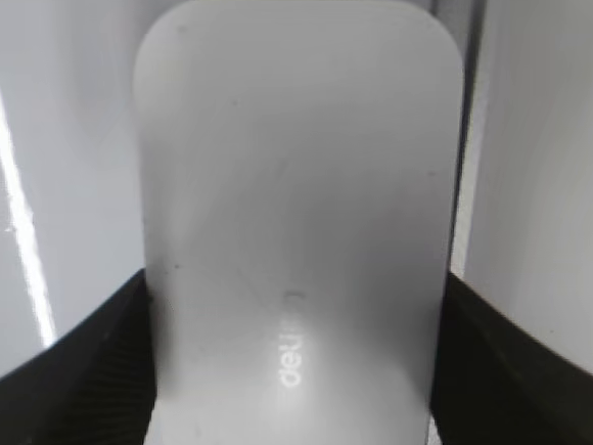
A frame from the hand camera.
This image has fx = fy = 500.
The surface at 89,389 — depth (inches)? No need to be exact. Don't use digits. Three inches
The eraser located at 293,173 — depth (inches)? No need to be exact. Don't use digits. Four inches
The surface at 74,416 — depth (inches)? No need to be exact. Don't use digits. Three inches
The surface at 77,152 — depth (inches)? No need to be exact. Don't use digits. Six inches
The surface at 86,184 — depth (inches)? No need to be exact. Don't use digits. Six inches
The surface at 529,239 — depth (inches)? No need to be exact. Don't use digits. Seven inches
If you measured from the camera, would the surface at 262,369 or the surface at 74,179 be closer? The surface at 262,369
